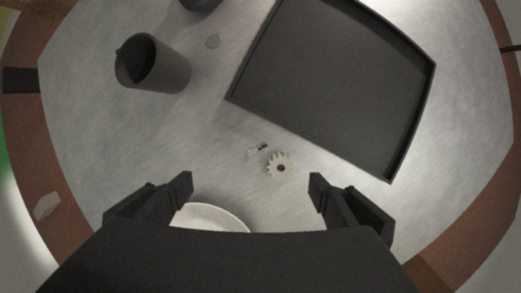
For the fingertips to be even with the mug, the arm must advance 8.4 cm.
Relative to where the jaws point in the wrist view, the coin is 17.0 cm up.
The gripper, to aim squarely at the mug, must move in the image up.
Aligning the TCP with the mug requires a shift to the left.
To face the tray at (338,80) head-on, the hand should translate 12.6 cm to the right and 10.6 cm up.
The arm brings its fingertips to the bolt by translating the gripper 0.3 cm to the right, 0.1 cm up and 11.6 cm forward.
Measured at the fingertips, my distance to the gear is 11.9 cm.
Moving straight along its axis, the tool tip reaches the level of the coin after 13.3 cm.
